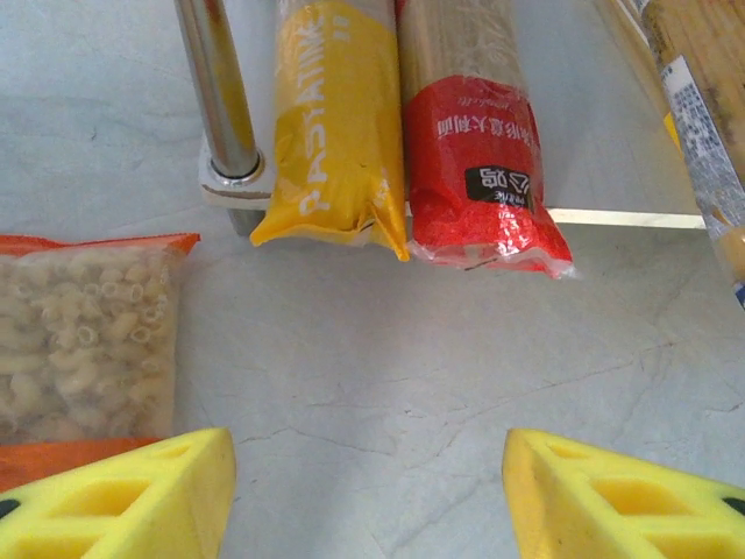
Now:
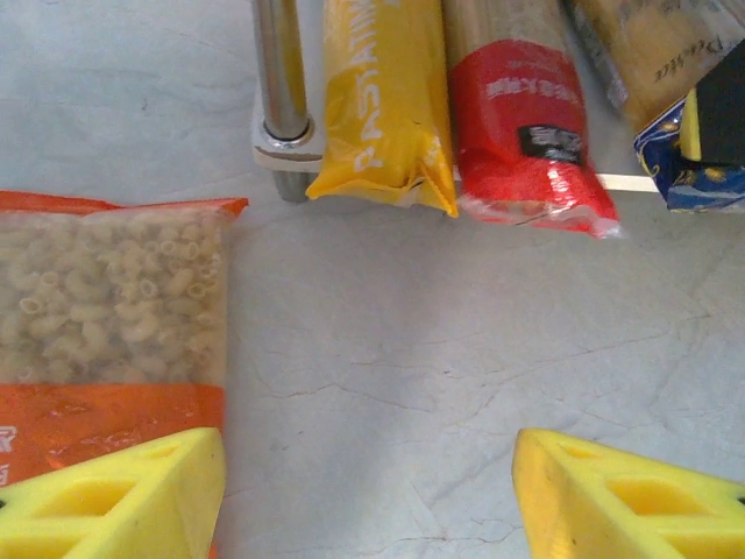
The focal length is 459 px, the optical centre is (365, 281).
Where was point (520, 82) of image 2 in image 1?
[470, 120]
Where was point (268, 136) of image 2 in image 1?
[216, 174]
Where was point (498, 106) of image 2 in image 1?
[448, 146]
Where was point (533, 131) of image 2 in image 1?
[482, 172]
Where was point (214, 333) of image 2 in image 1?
[160, 380]
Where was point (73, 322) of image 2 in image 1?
[2, 374]
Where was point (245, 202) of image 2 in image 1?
[196, 237]
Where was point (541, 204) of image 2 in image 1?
[491, 248]
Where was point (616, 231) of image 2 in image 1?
[571, 271]
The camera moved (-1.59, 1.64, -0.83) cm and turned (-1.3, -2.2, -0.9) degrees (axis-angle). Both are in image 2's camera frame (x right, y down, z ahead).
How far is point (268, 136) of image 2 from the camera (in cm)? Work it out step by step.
Same point in image 1: (216, 174)
Lens distortion: small
Corrected for the turn = (216, 174) rotated by (1.3, 2.2, 0.9) degrees = (236, 162)
Parallax in x = 236 − 268 = -32 px
Pixels from centre = 236 − 365 = -129 px
Depth = (focal length × move right − pixels from centre × move ahead) / parallax = (459 × (-1.59) − (-129) × (-0.83)) / (-32) = (-729.81 − 107.07) / (-32) = -836.88 / (-32) = 26.2 cm
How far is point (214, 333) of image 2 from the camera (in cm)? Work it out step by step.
Same point in image 1: (160, 380)
Lens distortion: small
Corrected for the turn = (160, 380) rotated by (1.3, 2.2, 0.9) degrees = (180, 365)
Parallax in x = 180 − 214 = -34 px
Pixels from centre = 180 − 365 = -185 px
Depth = (focal length × move right − pixels from centre × move ahead) / parallax = (459 × (-1.59) − (-185) × (-0.83)) / (-34) = (-729.81 − 153.55) / (-34) = -883.36 / (-34) = 26.0 cm
